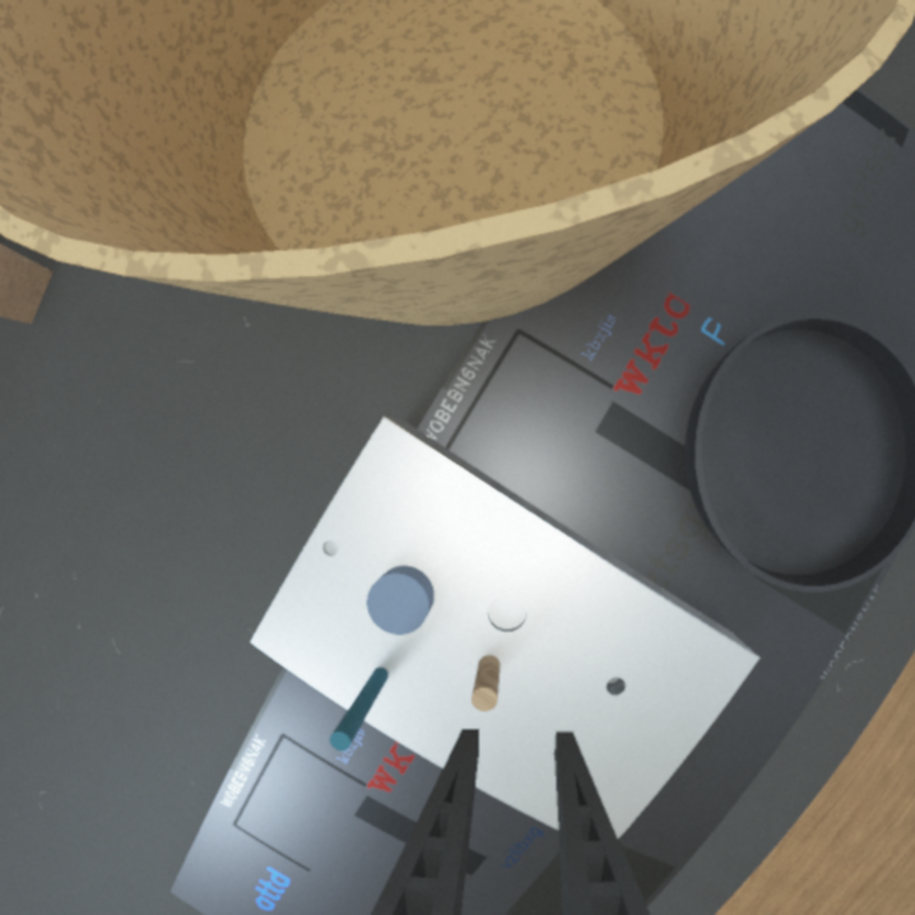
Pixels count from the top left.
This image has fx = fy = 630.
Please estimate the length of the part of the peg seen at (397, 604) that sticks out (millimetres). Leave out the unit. 14
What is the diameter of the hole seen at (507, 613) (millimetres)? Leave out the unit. 13
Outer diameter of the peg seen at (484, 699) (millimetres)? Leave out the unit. 8
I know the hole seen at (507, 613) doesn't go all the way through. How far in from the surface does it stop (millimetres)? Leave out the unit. 4
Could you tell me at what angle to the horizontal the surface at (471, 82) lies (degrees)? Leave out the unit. 0
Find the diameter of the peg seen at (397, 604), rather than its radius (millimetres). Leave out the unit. 20
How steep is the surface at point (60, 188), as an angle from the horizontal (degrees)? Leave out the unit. 82
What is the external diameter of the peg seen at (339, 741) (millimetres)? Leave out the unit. 6
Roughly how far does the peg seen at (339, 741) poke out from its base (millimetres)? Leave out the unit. 52
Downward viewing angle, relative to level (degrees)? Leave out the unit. 84
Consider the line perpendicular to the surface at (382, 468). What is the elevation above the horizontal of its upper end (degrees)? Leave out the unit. 90
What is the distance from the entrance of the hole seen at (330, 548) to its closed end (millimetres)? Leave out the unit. 3
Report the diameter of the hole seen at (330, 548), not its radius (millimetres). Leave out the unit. 6
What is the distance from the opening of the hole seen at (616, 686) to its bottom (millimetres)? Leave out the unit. 12
